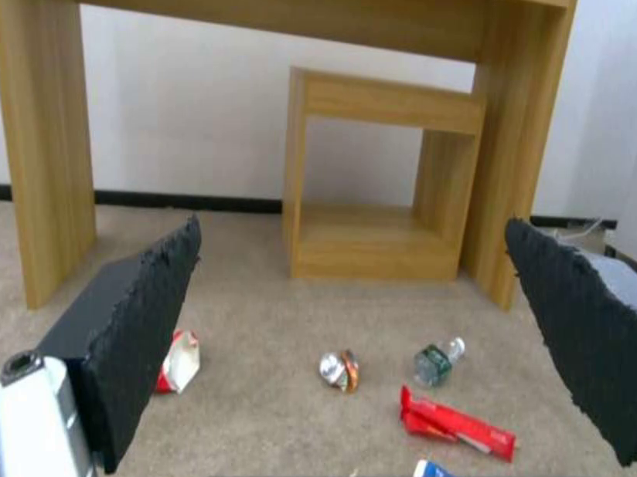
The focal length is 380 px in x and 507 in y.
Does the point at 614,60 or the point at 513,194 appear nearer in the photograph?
the point at 513,194

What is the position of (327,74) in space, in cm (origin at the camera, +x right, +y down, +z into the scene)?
(2.6, -35.5, 105.9)

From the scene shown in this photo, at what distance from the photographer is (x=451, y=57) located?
4.146 ft

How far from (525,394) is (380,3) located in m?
0.928

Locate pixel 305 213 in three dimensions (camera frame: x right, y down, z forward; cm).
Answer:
(-4.7, -6.9, 136.6)

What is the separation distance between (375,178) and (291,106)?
1.665ft

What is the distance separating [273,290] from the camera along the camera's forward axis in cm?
108.0

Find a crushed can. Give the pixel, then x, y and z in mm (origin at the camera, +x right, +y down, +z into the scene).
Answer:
[338, 367], at (42, 208, 792)

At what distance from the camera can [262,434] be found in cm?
68.0

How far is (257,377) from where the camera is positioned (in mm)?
796

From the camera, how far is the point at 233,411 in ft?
2.346

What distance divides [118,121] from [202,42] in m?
0.387

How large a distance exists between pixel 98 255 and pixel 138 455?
68.7 cm

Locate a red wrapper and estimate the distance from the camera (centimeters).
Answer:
[455,424], 70.3 centimeters

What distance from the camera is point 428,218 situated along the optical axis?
1.408 m

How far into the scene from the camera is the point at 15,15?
76.8 cm

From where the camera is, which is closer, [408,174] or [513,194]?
[513,194]

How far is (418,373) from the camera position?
0.835 m

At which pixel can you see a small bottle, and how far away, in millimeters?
(434,362), 826 millimeters

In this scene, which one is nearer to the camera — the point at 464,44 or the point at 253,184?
the point at 464,44
